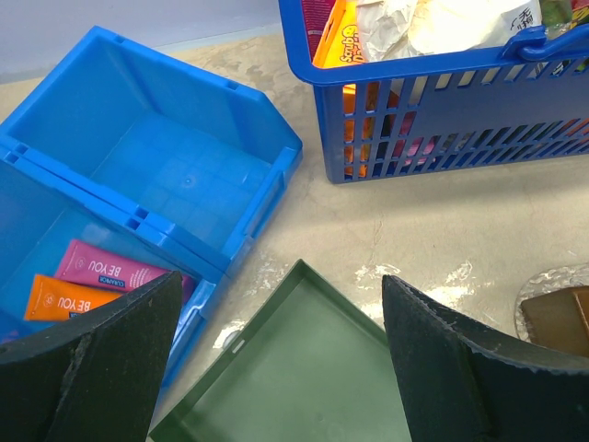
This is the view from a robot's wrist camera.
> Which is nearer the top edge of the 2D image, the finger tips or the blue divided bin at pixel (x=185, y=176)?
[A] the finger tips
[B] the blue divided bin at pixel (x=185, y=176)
B
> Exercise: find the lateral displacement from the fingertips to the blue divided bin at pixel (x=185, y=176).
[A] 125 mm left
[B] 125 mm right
A
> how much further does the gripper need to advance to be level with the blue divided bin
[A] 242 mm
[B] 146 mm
A
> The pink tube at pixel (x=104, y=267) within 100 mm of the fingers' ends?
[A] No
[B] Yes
A
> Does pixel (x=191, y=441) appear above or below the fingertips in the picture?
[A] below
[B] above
A
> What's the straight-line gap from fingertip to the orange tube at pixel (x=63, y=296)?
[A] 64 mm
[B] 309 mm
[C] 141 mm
B
